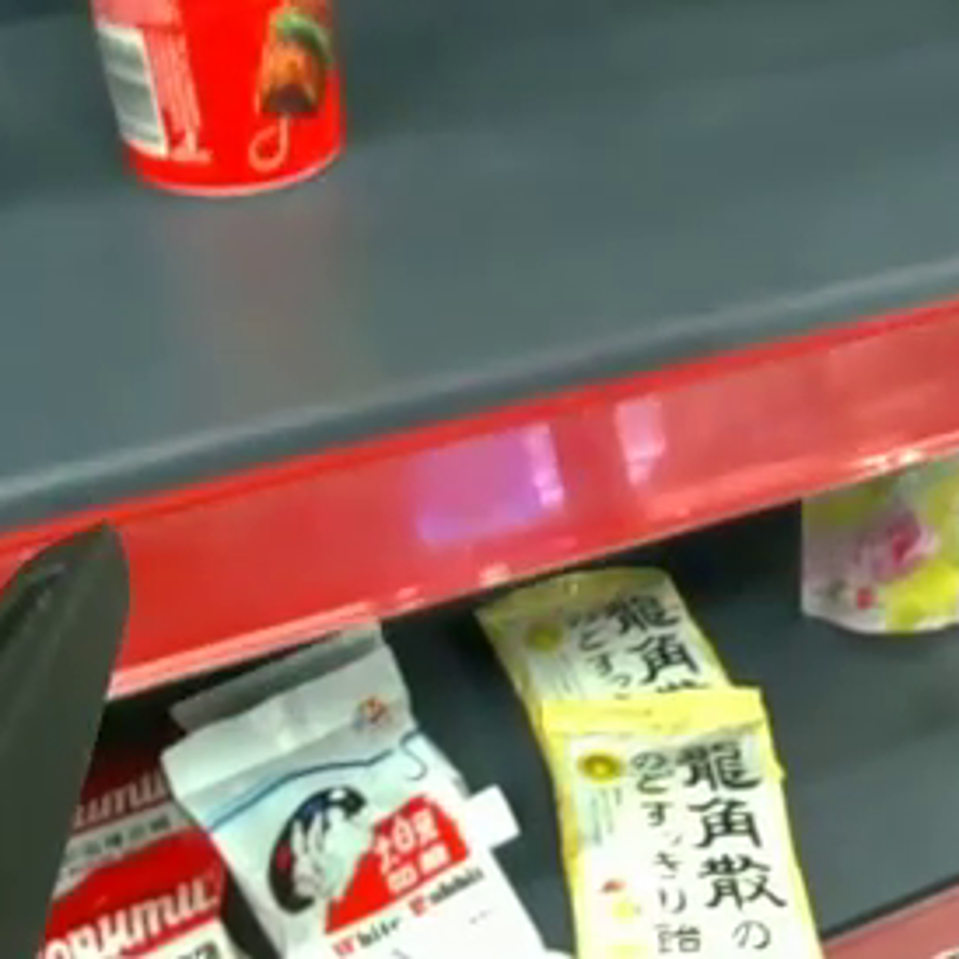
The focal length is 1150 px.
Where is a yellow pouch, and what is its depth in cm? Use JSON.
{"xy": [691, 911], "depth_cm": 59.7}
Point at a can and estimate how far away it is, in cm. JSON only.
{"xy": [218, 54], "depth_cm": 30.5}
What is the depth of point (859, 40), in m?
0.412
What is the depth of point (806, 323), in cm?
28.1
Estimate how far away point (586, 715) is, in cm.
68.5
